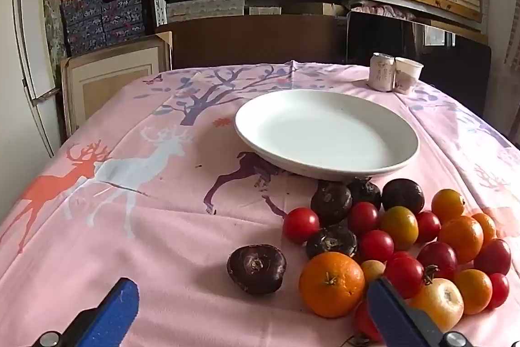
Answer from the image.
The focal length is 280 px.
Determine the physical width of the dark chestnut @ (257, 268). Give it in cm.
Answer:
Around 4.3cm, I'd say.
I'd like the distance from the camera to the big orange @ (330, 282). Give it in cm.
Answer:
I'd estimate 16.8cm.
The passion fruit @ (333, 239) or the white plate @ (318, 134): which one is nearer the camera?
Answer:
It looks like the passion fruit is nearer.
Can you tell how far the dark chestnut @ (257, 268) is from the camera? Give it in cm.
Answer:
The camera is 20.1cm from the dark chestnut @ (257, 268).
